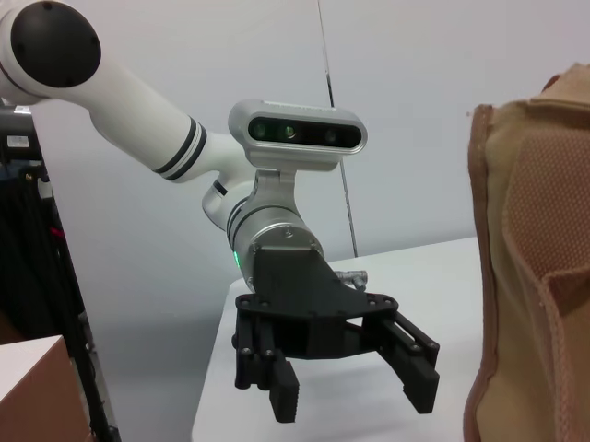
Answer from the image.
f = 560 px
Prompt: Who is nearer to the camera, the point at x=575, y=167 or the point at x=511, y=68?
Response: the point at x=575, y=167

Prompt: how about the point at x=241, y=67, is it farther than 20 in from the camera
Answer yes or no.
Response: yes

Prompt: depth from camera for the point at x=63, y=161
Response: roughly 32.6 in

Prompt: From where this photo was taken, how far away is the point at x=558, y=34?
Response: roughly 31.2 in

